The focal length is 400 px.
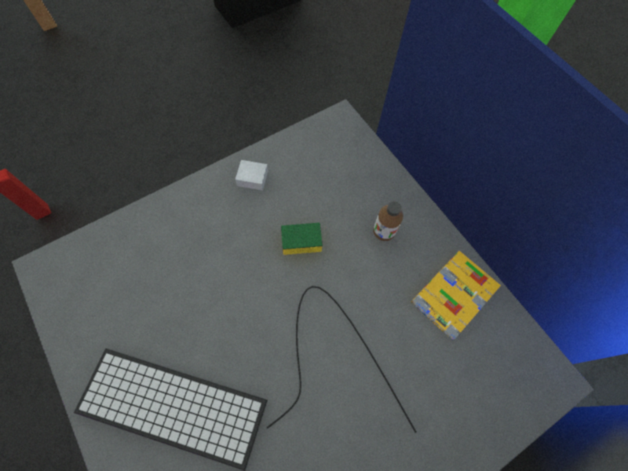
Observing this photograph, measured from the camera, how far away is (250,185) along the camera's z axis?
1019mm

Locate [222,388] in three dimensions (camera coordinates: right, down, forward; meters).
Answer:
(-0.186, 0.312, 0.821)

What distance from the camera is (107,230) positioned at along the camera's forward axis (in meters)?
0.973

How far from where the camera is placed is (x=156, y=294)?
0.912 metres

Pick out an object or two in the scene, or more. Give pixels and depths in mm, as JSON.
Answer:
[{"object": "sponge", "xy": [301, 238], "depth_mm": 936}, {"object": "book", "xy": [455, 294], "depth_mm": 917}, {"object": "keyboard", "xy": [173, 408], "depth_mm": 801}, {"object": "bottle", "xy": [388, 221], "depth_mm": 901}]

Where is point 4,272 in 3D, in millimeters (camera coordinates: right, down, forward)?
(-1273, 150, 1663)

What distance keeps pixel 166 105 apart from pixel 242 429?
173.4cm

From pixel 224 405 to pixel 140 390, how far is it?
171mm

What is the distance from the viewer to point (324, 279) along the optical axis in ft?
3.075

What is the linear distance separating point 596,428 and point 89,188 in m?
1.978

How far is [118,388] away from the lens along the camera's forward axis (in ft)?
2.679

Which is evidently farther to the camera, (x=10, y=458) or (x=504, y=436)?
(x=10, y=458)

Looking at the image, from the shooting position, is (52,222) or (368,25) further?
(368,25)

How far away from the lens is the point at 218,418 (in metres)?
0.796

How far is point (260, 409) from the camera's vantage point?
2.649 ft

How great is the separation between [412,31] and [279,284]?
73.3 centimetres

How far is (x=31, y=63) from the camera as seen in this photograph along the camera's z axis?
2.132 meters

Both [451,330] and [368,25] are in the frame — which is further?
[368,25]
